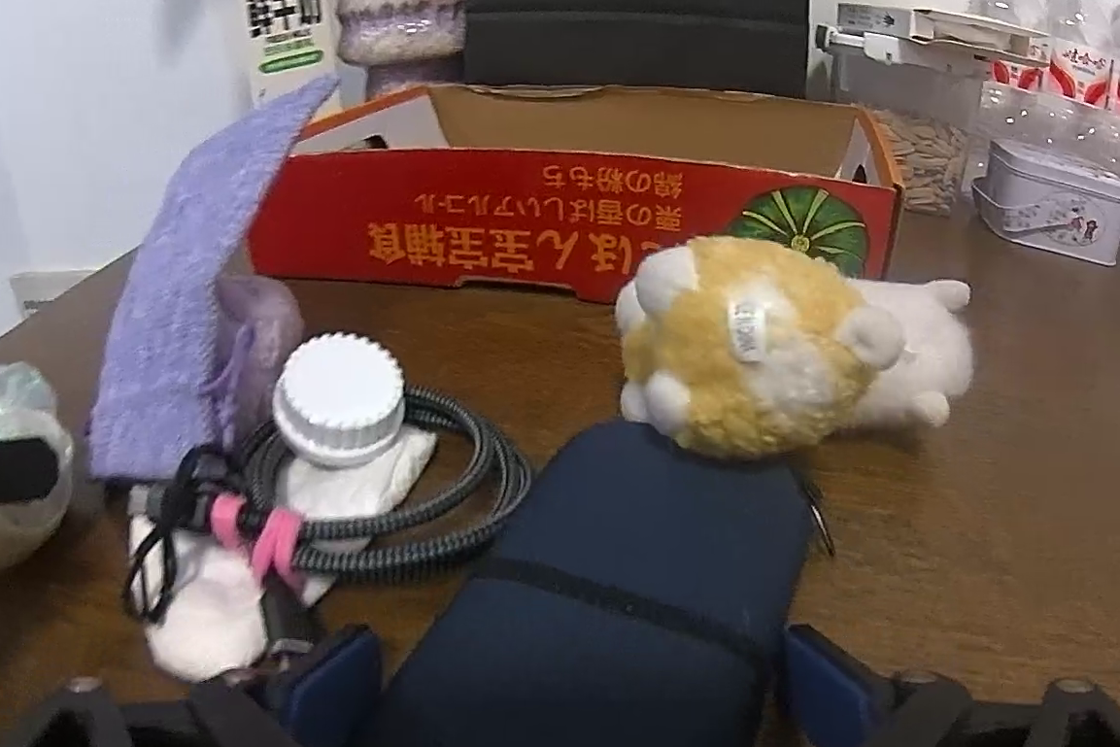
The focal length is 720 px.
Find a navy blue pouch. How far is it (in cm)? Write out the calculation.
Position in the image: (608, 613)
Opposite edges: (446, 607), (767, 698)
Size in pixels = √((767 - 446)² + (698 - 607)²) = 334 px
True size ≈ 6.9 cm
Distance from the camera = focal length × true size / size in pixels = 720 × 6.9 / 334 = 14.9 cm
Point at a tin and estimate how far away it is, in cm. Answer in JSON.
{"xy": [1055, 215], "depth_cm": 39.3}
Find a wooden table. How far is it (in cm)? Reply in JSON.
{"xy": [1065, 545], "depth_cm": 19.0}
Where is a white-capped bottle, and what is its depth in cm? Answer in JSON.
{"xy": [341, 404], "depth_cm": 20.0}
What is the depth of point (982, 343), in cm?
29.5
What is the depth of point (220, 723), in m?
0.073
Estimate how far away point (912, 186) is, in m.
0.442
